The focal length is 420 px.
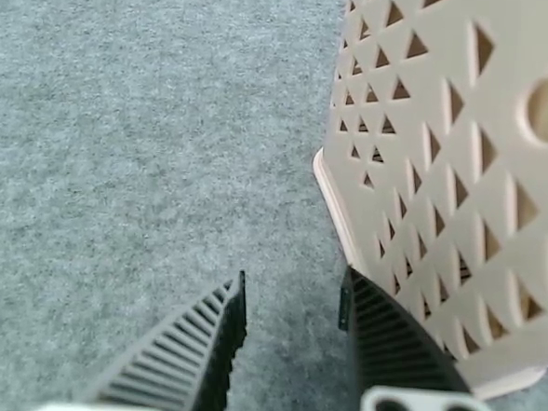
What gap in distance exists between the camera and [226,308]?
10.8cm

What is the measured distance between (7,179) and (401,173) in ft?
0.554

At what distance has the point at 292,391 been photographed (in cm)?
16.2

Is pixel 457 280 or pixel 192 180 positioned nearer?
pixel 457 280

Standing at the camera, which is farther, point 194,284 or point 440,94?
point 194,284

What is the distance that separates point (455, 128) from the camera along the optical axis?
9.9 cm

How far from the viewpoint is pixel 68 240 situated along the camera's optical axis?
0.180 metres

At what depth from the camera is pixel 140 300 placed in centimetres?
17.2

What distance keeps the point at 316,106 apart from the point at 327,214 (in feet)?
0.213

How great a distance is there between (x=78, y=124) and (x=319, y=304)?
0.143 m

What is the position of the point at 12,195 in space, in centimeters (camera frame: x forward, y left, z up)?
(18.6, 11.5, 0.4)

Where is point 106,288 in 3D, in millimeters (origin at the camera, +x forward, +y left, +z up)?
(172, 68, -34)

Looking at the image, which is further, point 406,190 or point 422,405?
point 406,190

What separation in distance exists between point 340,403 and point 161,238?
0.325 feet

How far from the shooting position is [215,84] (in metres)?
0.228

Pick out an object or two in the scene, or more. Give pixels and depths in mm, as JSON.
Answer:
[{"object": "bench", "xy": [126, 126], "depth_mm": 210}, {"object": "basket", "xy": [432, 172], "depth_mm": 112}]

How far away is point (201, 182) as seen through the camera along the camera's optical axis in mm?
199

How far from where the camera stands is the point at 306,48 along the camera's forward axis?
0.248m
